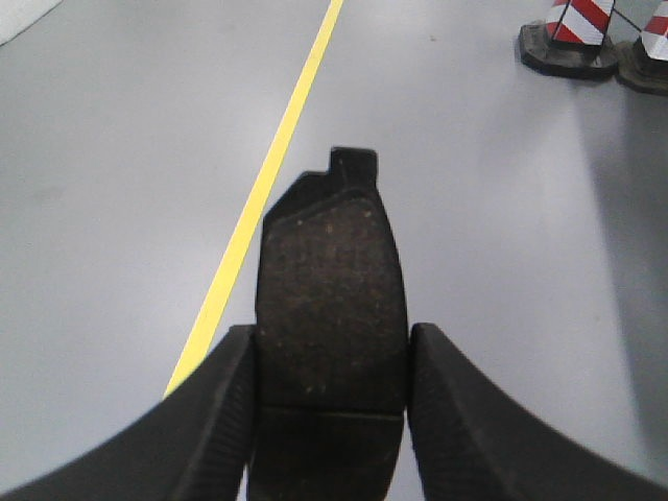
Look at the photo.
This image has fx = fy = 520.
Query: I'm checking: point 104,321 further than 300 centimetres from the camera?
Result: No
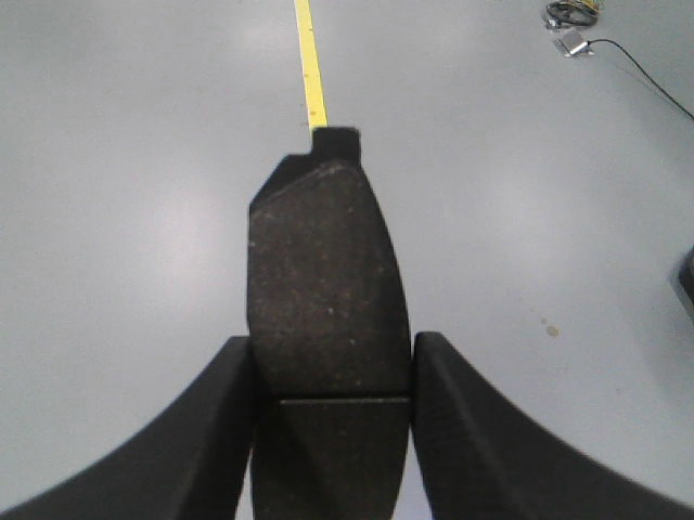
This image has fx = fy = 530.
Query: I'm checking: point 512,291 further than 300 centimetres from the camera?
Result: No
